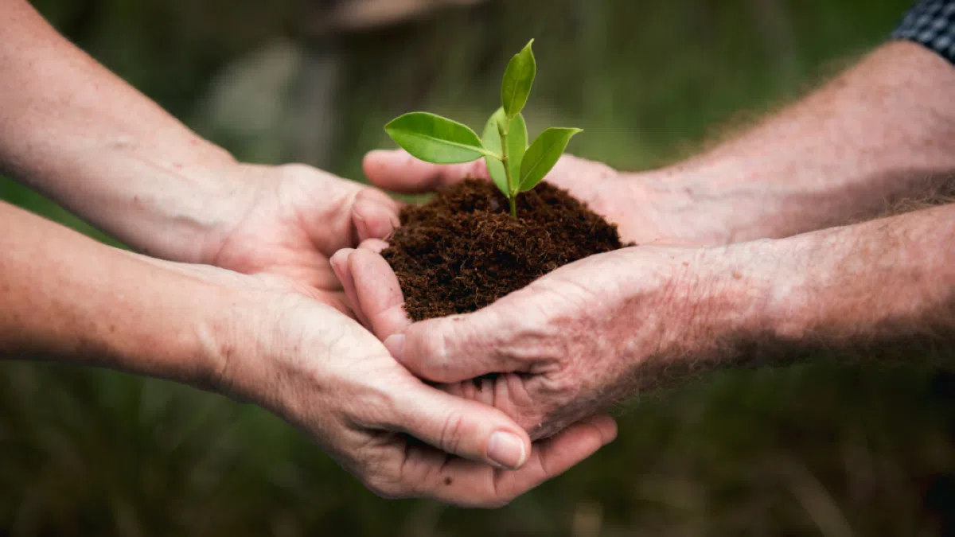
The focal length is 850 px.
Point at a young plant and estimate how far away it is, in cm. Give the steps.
Position in the image: (496, 138)
Edges: (392, 138), (579, 131)
Size in the image = √((579 − 392)² + (138 − 131)²) = 187 px
Physical size ≈ 8.0 cm
Depth = focal length × physical size ÷ size in the image = 850 × 8.0 ÷ 187 = 36.4 cm
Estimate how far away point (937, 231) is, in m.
0.34
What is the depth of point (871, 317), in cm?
34.3
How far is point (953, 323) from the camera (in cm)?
32.9
